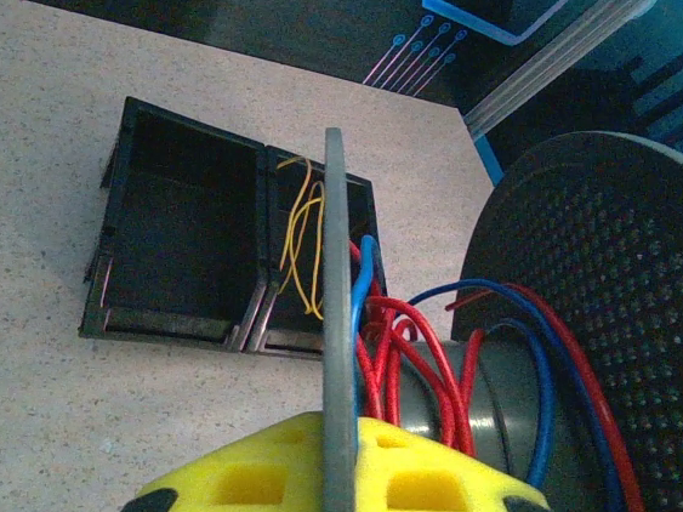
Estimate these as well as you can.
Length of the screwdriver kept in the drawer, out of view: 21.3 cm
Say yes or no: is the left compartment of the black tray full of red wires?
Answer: No, it looks empty.
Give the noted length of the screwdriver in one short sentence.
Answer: The screwdriver's noted length is 21.3 cm.
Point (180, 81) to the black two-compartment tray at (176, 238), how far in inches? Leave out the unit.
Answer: 7.7
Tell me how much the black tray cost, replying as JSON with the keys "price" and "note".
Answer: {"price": null, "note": "The photo can't show what the tray cost."}
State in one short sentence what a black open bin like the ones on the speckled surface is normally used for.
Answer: It is normally used for holding and sorting small parts or loose items.
